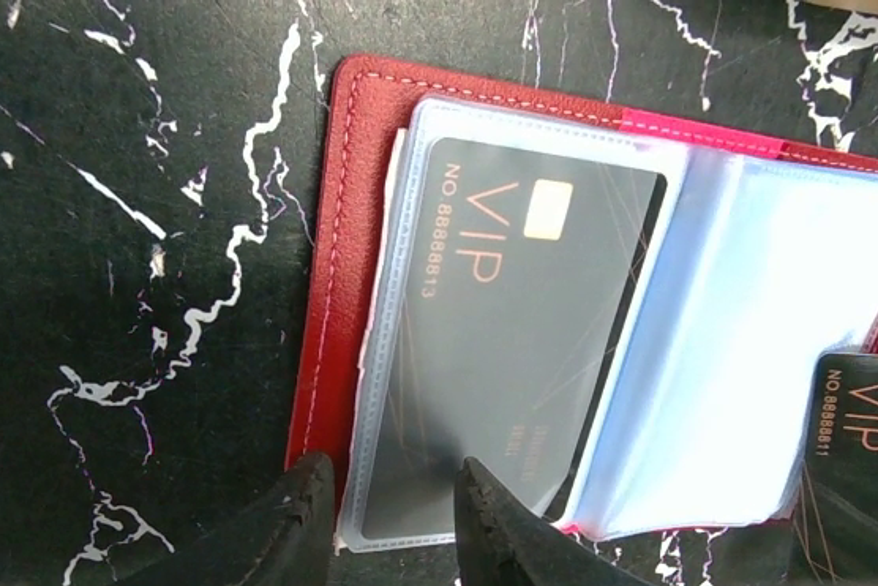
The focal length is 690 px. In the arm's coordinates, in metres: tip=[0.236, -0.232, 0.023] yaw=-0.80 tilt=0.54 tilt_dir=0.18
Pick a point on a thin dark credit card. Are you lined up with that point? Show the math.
Thin dark credit card: pixel (537, 220)
Spot straight below the gripper: (389, 466)
Error right in the picture ≈ 0.028 m
Error up in the picture ≈ 0.052 m
Picture right, in the arm's axes = (cos(yaw), sin(yaw)) = (cos(-0.80), sin(-0.80)) = (0.697, -0.717)
Picture up, in the arm's axes = (-sin(yaw), cos(yaw)) = (0.717, 0.697)
Move = error right × picture right + error up × picture up = 0.028 × (0.697, -0.717) + 0.052 × (0.717, 0.697) = (0.057, 0.016) m
New position = tip + move = (0.236, -0.232) + (0.057, 0.016) = (0.293, -0.216) m
Length of the move = √(0.057² + 0.016²) = 0.059 m
Lined up (within 0.02 m)? 0.059 ≥ 0.02, so no
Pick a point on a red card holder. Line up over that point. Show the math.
Red card holder: pixel (382, 86)
Spot straight below the gripper: (389, 466)
Error right in the picture ≈ 0.000 m
Error up in the picture ≈ 0.076 m
Picture right, in the arm's axes = (cos(yaw), sin(yaw)) = (cos(-0.80), sin(-0.80)) = (0.697, -0.717)
Picture up, in the arm's axes = (-sin(yaw), cos(yaw)) = (0.717, 0.697)
Move = error right × picture right + error up × picture up = 0.000 × (0.697, -0.717) + 0.076 × (0.717, 0.697) = (0.054, 0.053) m
New position = tip + move = (0.236, -0.232) + (0.054, 0.053) = (0.290, -0.179) m
Length of the move = √(0.054² + 0.053²) = 0.076 m
Lined up to begin with (within 0.02 m)? 0.076 ≥ 0.02, so no
